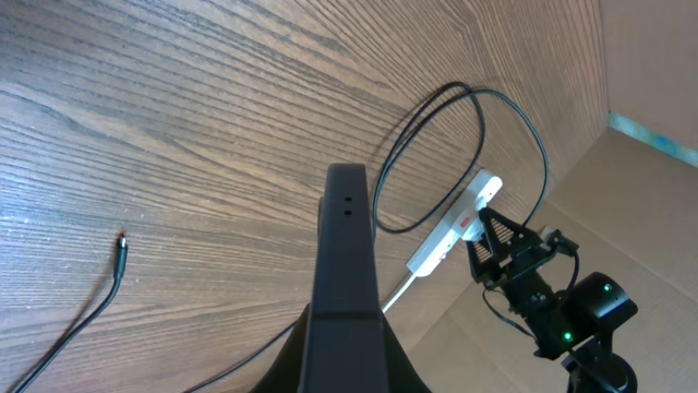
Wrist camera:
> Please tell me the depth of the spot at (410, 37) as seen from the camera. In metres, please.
0.31 metres
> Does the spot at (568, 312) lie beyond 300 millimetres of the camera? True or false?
true
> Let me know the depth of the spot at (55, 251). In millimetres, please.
243 millimetres
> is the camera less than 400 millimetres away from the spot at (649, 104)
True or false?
false
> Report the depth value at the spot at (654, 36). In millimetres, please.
459 millimetres
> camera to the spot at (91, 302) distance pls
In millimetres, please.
285 millimetres
